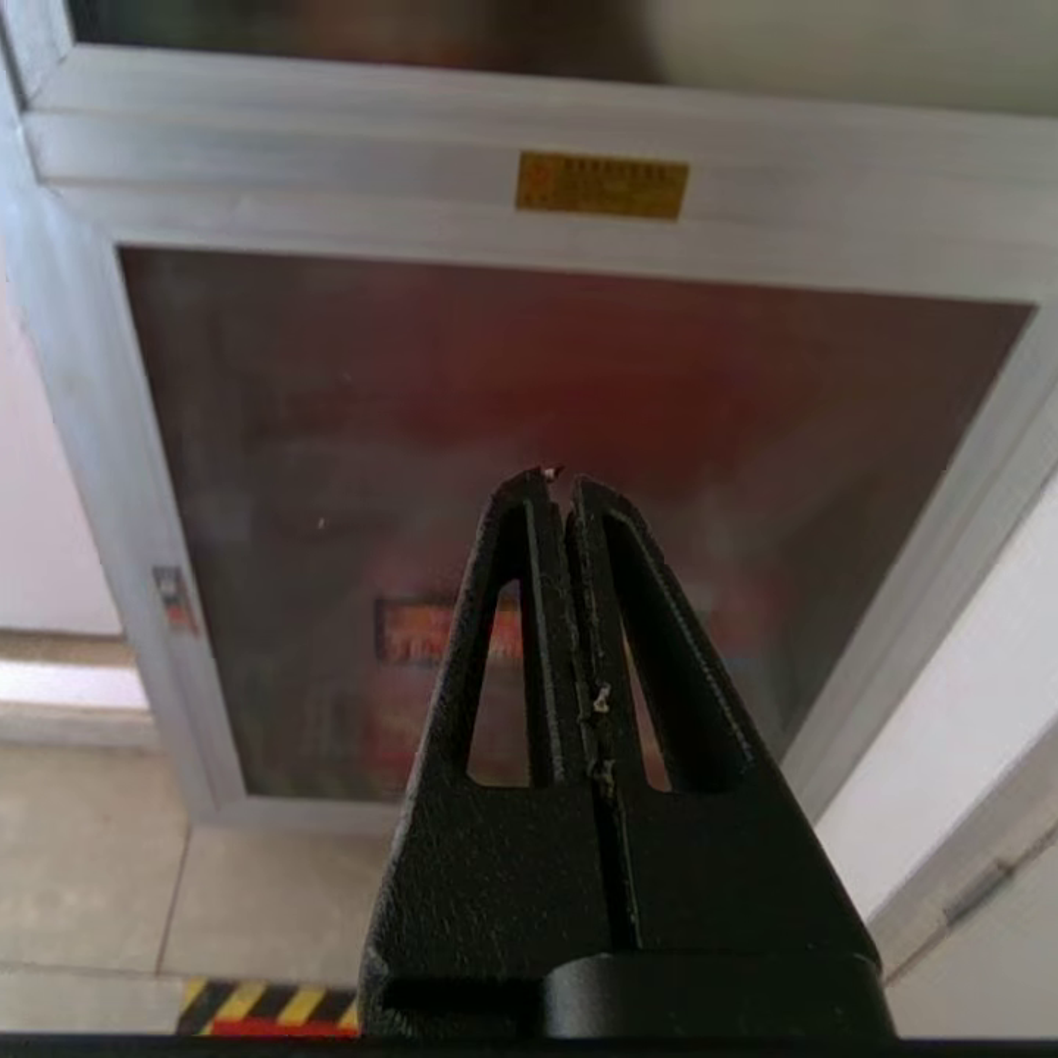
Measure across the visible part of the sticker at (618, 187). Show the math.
True size ≈ 9.1 cm
Edge pixels: (518, 180), (684, 192)
Size in the image = sqrt((684 - 518)^2 + (192 - 180)^2) = 166 px
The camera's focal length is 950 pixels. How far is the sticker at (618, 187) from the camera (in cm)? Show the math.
Depth = focal length * true size / size in the image = 950 * 9.1 / 166 = 52.1 cm
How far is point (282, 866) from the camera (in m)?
1.16
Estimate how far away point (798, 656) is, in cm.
81.3
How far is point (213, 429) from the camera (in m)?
0.65
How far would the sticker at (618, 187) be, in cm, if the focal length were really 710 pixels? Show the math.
Depth = focal length * true size / size in the image = 710 * 9.1 / 166 = 38.9 cm
